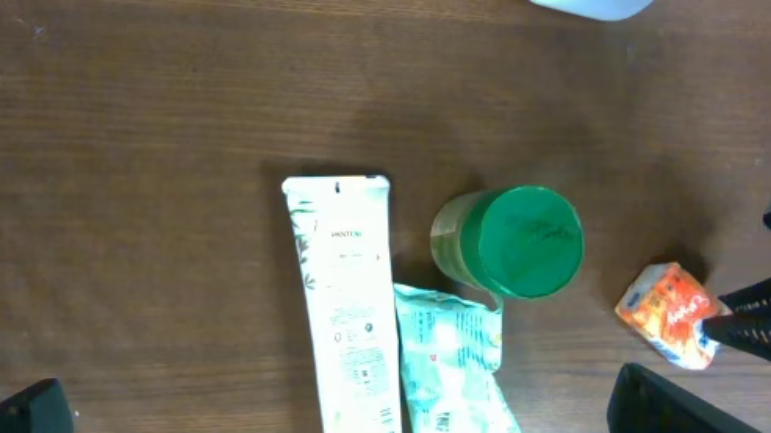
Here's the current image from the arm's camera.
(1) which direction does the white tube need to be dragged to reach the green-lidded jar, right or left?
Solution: Right.
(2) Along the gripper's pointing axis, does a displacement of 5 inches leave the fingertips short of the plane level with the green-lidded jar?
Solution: Yes.
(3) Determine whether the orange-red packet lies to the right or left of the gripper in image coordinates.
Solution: Right.
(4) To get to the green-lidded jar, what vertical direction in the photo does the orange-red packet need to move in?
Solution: Up.
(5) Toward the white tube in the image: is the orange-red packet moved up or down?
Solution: Up.
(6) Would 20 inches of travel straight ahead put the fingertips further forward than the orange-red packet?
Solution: Yes.
